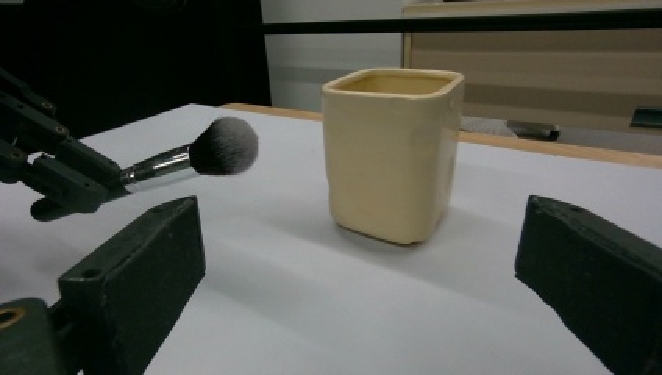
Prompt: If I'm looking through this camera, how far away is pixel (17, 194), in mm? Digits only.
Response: 355

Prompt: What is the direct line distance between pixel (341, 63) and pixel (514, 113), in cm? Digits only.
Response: 74.0

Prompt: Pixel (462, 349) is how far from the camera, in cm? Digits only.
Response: 17.2

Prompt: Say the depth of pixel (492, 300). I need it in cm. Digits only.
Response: 19.8

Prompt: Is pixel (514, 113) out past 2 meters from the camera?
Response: no

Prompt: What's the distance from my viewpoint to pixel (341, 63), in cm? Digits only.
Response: 150.3

